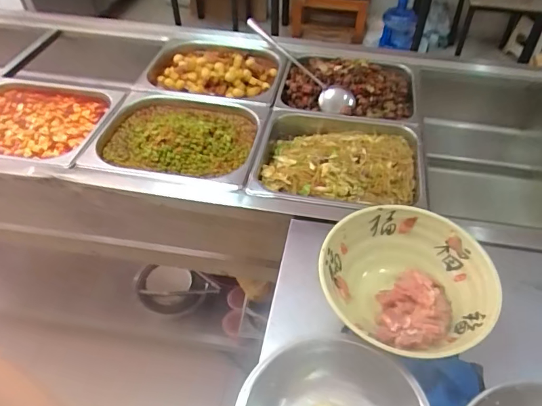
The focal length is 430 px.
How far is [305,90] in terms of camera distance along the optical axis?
3.248 ft

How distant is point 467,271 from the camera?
0.57 metres

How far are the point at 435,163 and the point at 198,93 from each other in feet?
1.94

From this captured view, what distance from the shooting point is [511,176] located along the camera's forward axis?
1.02 metres

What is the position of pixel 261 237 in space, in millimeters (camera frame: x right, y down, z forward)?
(-17, 63, 793)

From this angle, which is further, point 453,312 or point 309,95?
point 309,95

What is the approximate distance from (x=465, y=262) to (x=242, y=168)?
1.456 feet

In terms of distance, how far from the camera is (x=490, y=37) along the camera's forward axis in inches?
96.44

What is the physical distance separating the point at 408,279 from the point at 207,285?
76.7 cm

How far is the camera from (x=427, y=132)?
1.13 metres

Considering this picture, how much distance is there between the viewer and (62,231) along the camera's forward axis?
2.960 feet

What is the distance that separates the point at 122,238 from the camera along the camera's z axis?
89.0 centimetres

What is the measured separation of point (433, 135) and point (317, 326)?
747 mm

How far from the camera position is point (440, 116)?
1.11m

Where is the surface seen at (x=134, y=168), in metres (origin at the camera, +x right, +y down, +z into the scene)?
(-0.252, -0.065, 0.827)

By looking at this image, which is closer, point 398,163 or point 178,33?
point 398,163

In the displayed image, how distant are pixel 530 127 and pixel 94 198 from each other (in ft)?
3.34

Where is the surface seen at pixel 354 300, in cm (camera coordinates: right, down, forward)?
(11.2, 13.1, 57.3)

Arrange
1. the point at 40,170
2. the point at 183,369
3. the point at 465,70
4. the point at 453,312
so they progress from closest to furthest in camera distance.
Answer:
the point at 453,312
the point at 40,170
the point at 465,70
the point at 183,369

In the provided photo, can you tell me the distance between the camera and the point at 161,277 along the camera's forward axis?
48.74 inches

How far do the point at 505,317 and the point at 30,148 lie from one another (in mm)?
887

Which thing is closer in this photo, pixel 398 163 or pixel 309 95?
pixel 398 163

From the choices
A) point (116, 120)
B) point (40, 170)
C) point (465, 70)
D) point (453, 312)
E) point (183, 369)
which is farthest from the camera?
point (183, 369)
